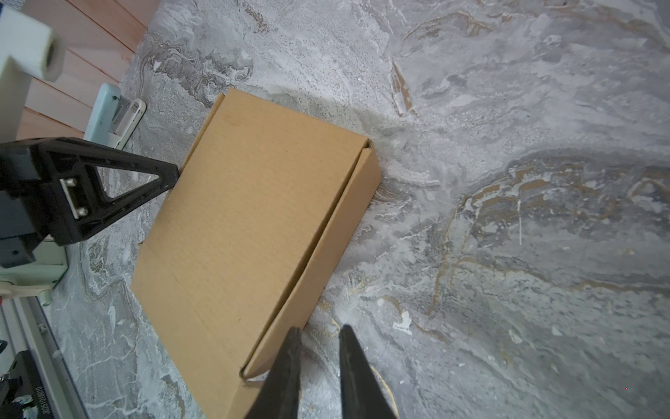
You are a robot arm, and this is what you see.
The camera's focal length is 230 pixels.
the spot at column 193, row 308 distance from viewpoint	161 millimeters
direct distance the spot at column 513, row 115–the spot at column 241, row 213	198 millimeters
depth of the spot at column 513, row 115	161 millimeters
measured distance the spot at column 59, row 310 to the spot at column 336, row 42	509 millimeters
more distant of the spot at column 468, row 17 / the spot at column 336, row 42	The spot at column 336, row 42
